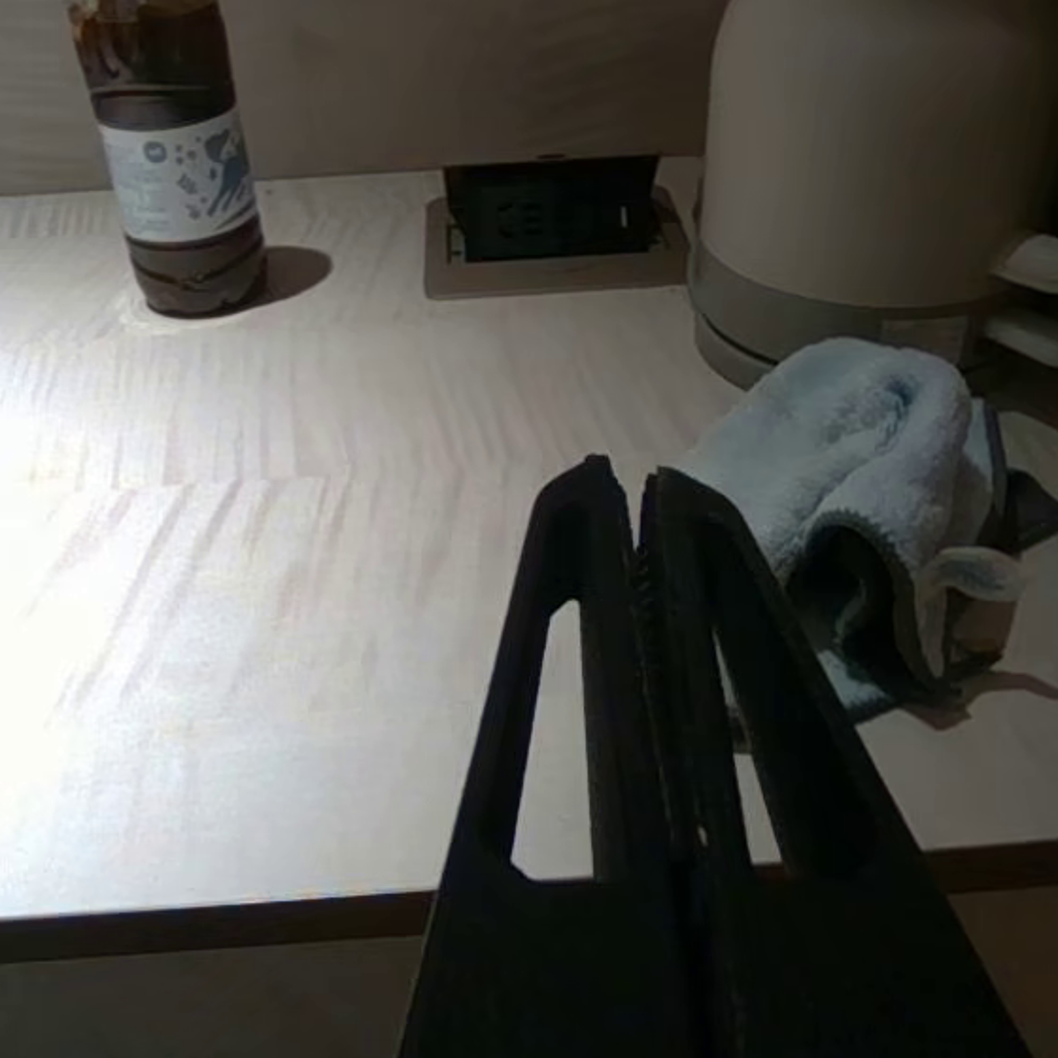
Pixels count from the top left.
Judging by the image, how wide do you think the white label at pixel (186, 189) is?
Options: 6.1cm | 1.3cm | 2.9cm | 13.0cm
6.1cm
